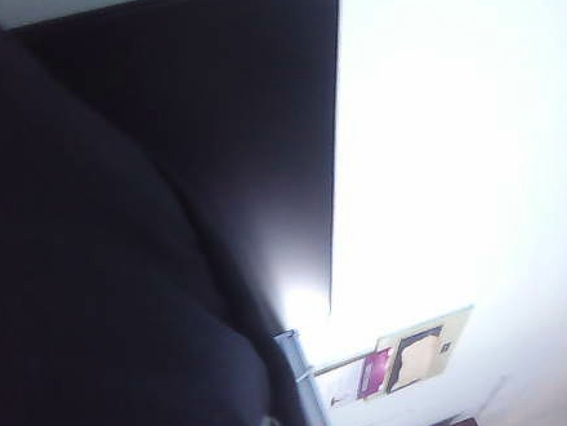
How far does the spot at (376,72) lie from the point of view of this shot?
72.4 centimetres.
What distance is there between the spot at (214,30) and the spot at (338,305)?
78.8 centimetres.
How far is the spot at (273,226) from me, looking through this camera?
64.3 centimetres.
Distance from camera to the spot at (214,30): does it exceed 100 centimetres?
No.
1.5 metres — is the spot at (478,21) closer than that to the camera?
Yes.
